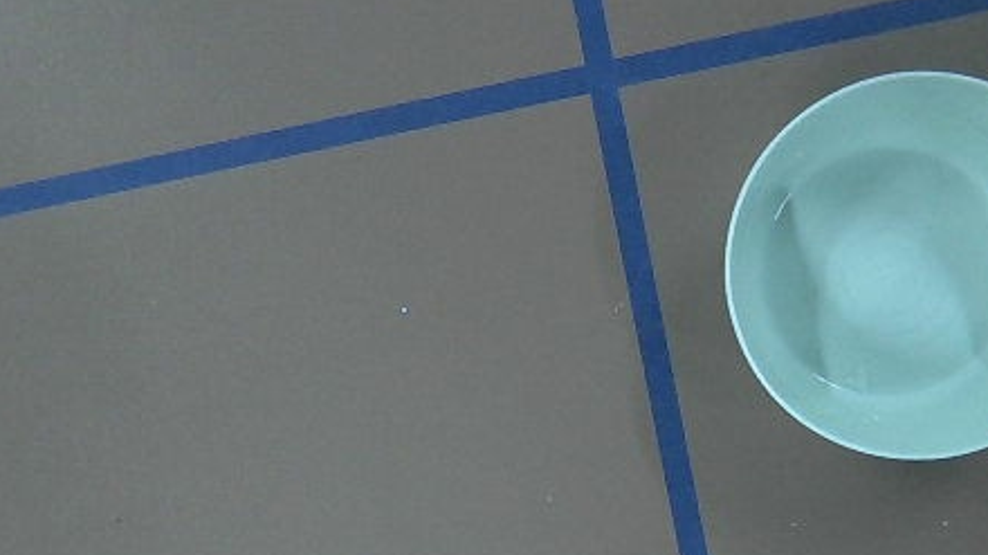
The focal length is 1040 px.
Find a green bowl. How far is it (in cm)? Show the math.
Position in the image: (917, 268)
Edge pixels: (921, 73), (921, 459)
Apparent size = 459 - 73 = 386 px
Real size: about 12.3 cm
Depth = focal length * real size / apparent size = 1040 * 12.3 / 386 = 33.1 cm
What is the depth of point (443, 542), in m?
0.381
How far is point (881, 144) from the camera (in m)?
0.358
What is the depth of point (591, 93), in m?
0.367
